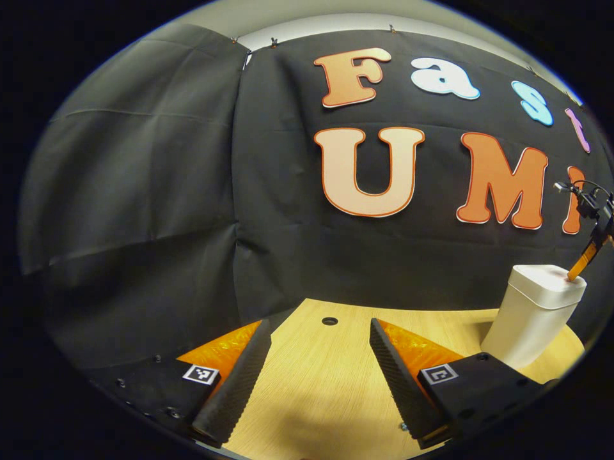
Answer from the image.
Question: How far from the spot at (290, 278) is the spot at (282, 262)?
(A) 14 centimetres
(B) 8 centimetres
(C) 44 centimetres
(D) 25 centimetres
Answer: (B) 8 centimetres

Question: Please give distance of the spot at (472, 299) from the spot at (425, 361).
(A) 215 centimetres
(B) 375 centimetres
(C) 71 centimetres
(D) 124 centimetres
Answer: (C) 71 centimetres

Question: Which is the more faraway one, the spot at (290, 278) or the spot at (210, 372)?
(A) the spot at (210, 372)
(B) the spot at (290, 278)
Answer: (B) the spot at (290, 278)

